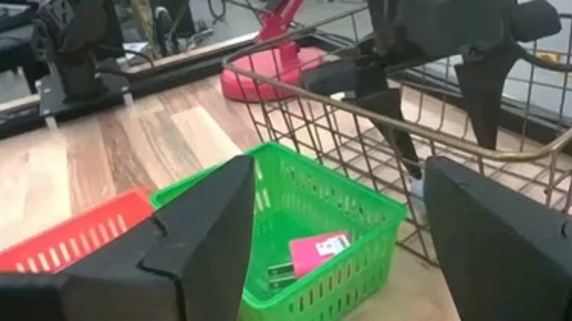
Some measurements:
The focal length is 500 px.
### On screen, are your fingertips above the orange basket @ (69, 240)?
yes

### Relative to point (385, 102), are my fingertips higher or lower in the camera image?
lower

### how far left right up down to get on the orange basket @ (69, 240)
17 cm left, then 16 cm down

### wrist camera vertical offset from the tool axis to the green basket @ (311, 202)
16 cm down

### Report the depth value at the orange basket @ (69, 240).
35 cm

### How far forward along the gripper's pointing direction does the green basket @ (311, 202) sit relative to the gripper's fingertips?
23 cm

